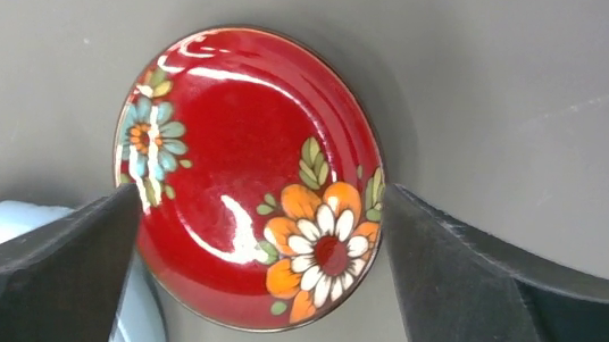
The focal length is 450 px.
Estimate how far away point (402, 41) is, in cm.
20.6
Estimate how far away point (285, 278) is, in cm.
23.1
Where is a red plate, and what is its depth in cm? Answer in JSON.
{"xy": [247, 148], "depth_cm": 23.6}
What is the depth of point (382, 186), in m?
0.20
